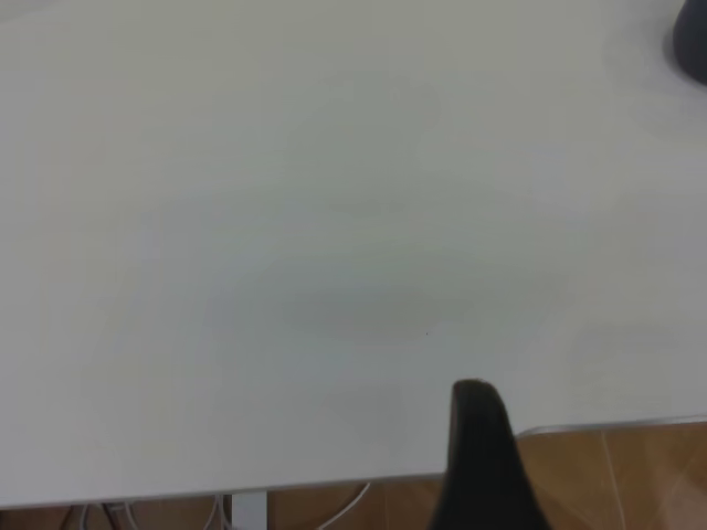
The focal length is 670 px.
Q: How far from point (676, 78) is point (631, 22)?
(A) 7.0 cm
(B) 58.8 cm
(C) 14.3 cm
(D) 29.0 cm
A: (A)
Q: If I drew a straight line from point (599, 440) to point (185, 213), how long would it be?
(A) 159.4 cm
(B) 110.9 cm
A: (B)
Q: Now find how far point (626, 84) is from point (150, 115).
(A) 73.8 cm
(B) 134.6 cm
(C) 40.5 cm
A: (C)
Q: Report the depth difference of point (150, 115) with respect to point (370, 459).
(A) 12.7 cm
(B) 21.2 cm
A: (A)
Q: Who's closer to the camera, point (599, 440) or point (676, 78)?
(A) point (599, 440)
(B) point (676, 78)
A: (B)
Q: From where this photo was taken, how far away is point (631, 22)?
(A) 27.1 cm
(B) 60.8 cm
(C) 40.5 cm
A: (B)
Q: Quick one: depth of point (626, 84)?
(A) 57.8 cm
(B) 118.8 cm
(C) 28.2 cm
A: (A)
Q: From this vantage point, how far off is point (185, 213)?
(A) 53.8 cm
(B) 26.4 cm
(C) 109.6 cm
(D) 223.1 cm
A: (A)
